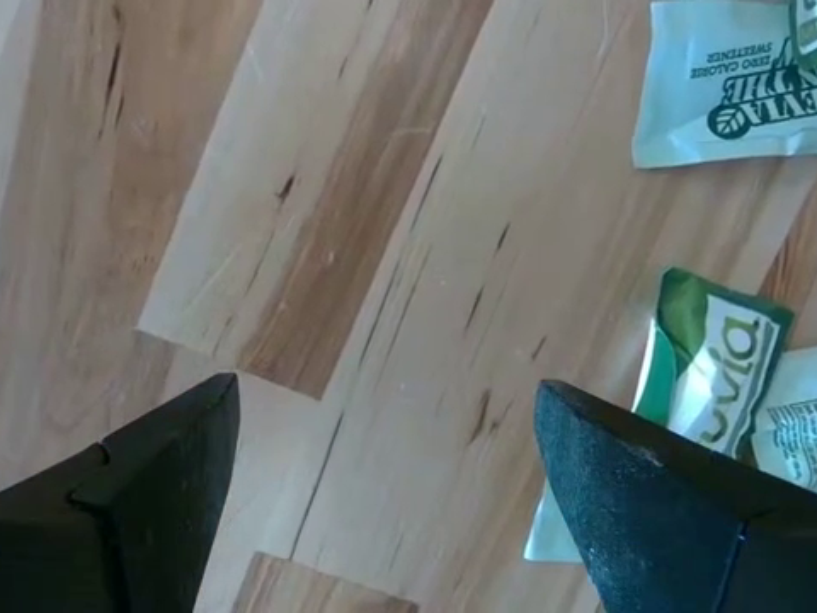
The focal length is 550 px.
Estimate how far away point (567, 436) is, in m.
0.098
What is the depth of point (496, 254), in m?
0.126
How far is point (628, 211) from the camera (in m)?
0.127
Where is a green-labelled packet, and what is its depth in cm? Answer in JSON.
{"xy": [719, 332], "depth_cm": 12.6}
